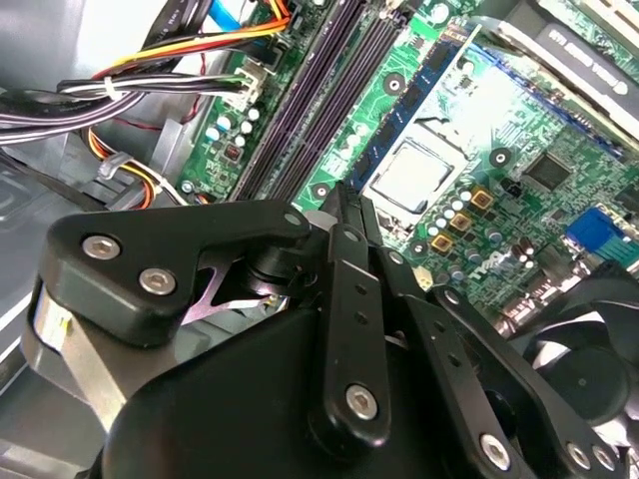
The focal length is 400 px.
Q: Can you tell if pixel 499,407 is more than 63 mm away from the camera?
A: Yes
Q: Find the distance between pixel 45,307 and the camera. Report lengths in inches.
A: Approximately 2.9 in
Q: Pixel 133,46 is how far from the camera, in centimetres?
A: Approximately 22.7 cm
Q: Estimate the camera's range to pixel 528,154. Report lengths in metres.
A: Approximately 0.225 m
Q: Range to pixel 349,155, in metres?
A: Approximately 0.232 m
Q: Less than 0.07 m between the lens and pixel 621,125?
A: No
